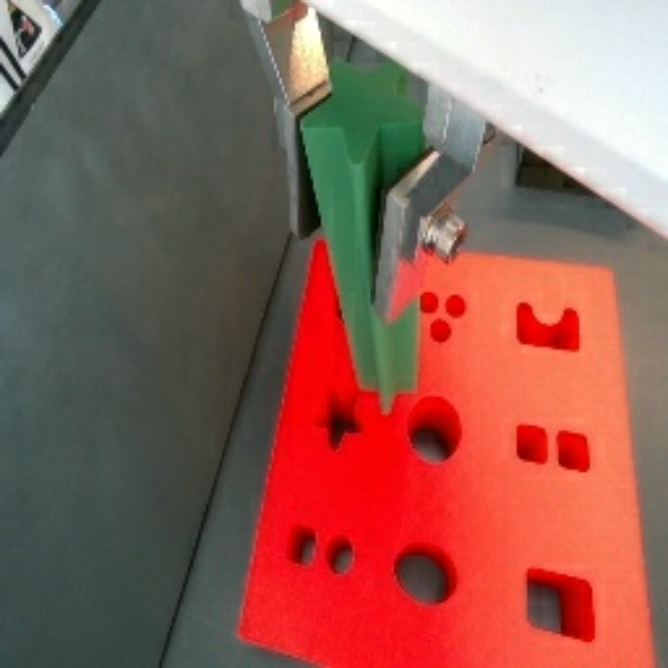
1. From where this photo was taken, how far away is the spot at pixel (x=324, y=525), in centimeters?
roughly 26.4 cm
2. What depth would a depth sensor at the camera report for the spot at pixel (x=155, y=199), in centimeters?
roughly 32.8 cm
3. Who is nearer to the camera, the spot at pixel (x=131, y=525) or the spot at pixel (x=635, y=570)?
the spot at pixel (x=635, y=570)
